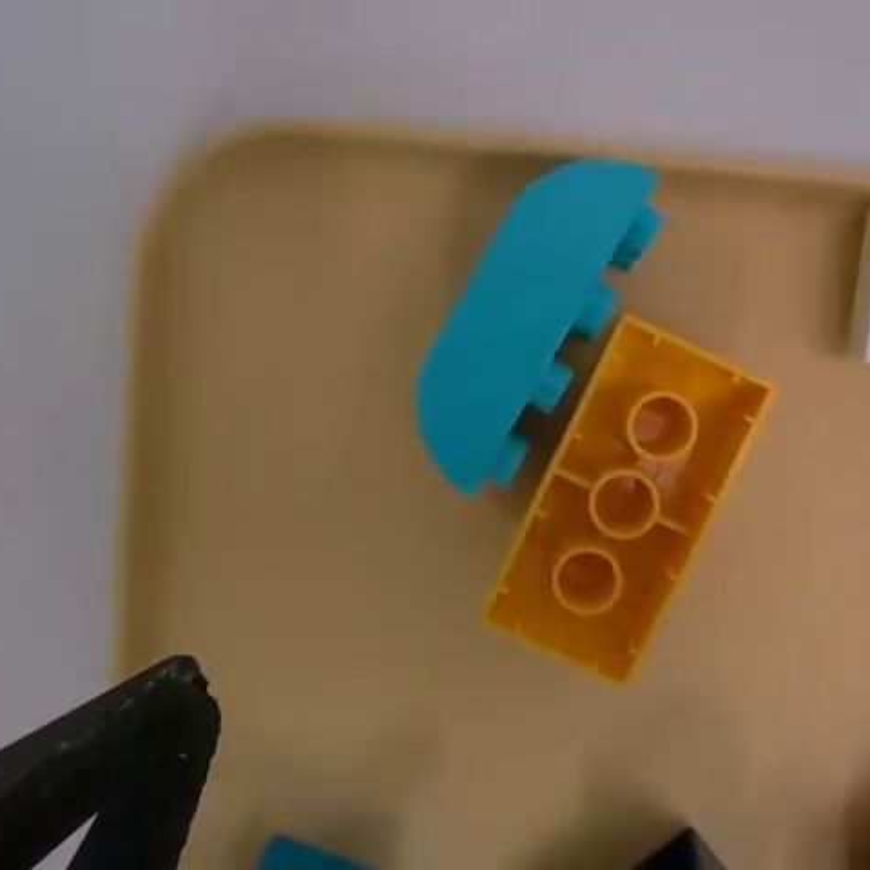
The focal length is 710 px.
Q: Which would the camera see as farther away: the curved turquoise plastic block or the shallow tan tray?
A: The shallow tan tray
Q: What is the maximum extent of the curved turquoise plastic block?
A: 62 millimetres
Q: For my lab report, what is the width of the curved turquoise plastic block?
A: 20 millimetres
